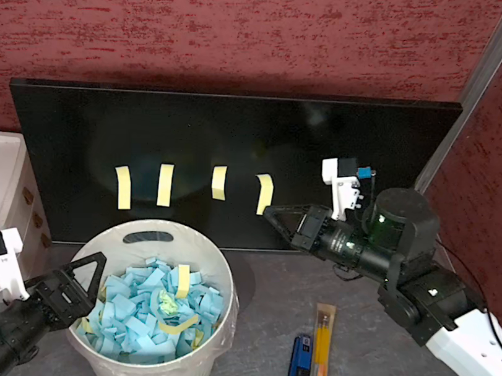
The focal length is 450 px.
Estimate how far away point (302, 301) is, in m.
1.007
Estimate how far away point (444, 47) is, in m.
0.963
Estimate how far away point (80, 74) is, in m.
1.010
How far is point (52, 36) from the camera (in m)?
0.943
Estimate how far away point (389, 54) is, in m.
0.976
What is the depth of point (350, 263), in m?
0.584
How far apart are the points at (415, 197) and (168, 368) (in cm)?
37.9
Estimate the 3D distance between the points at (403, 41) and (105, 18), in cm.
62.9
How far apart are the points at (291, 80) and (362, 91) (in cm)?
17.5
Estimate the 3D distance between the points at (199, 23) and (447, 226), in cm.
80.4
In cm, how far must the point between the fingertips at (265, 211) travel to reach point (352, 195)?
12.5
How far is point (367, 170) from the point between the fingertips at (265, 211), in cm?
15.3
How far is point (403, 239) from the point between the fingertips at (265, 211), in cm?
21.1
